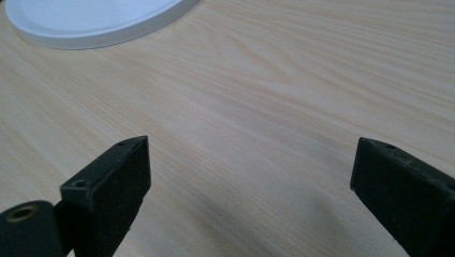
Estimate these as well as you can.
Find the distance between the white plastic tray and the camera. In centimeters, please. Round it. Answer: Its depth is about 20cm.
